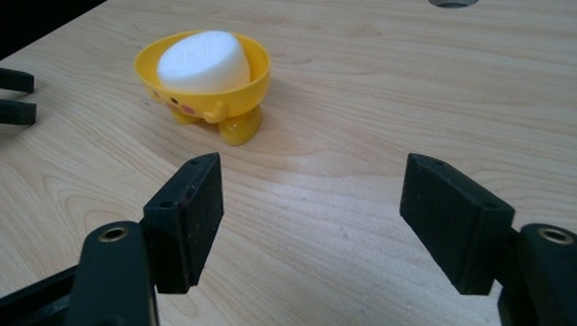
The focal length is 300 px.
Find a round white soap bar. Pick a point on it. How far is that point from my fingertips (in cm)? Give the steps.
Where the fingertips would meet: pixel (311, 185), depth ≈ 11.2 cm
Round white soap bar: pixel (203, 64), depth ≈ 19.8 cm
Forward = object depth - fingertip depth = 19.8 - 11.2 = 8.6 cm
Right of the fingertips ≈ -6.5 cm
Down from the fingertips ≈ -7.5 cm
Total distance = √(forward² + right² + down²) = √(8.6² + (-6.5)² + (-7.5)²) = 13.1 cm
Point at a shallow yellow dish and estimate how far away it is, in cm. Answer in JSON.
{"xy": [229, 107], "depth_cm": 19.8}
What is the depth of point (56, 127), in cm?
29.9
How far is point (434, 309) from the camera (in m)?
0.140
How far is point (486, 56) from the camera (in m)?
0.247
